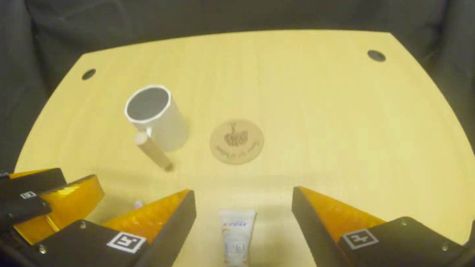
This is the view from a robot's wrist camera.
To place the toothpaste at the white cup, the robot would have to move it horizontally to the left in the image.
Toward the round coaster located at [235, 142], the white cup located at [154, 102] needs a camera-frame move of 5.2 in to the right, 3.0 in down and 0.8 in forward.
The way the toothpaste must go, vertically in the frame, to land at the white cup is up.
